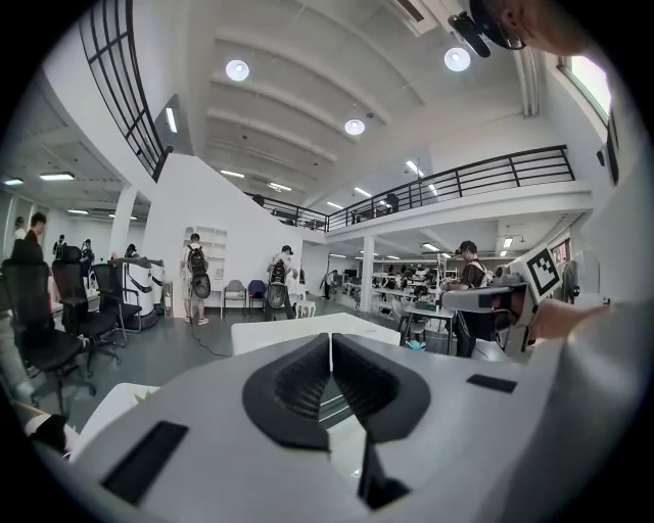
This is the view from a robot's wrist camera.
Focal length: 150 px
how much farther the spot at pixel <400, 168> is than the spot at pixel <203, 183> (m)	2.0
the spot at pixel <253, 162> depth value (m)	6.0
camera depth of the spot at pixel <436, 157> (m)	3.1
spatial distance the spot at pixel <400, 168> to the spot at pixel <291, 176> (m)	5.0
the spot at pixel <291, 176> vs the spot at pixel <242, 286> nearer	spot at pixel <242, 286>
the spot at pixel <456, 192> z-depth (m)	2.6
est. distance the spot at pixel <456, 192> to the spot at pixel <203, 183> (m)	5.7
